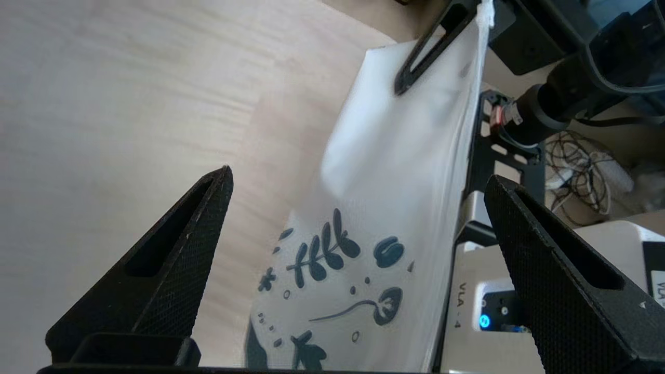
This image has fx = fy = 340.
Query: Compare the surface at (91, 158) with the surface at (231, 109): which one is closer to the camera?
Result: The surface at (91, 158) is closer to the camera.
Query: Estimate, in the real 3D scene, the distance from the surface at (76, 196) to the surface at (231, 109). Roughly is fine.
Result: I get 5 inches.
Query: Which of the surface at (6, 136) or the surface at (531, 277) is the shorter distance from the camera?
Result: I'd say the surface at (531, 277).
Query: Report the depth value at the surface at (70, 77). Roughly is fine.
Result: 9 inches.
